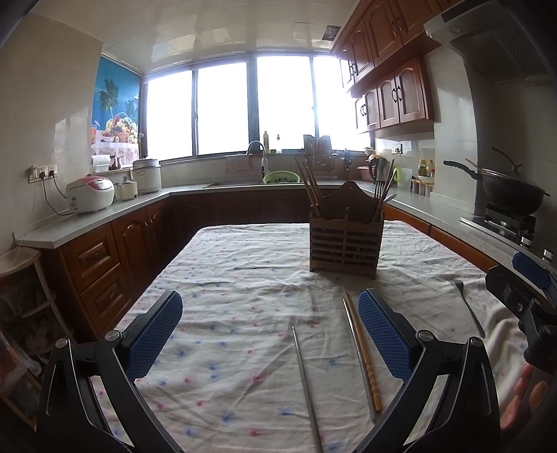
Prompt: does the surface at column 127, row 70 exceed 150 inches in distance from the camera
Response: no

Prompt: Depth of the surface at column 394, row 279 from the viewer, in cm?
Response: 37.8

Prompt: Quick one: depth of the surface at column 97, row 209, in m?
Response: 0.976

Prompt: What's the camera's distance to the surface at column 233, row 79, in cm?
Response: 196.4

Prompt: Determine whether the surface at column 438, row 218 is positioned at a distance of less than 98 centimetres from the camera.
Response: yes

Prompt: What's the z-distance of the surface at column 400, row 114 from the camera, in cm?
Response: 107.7

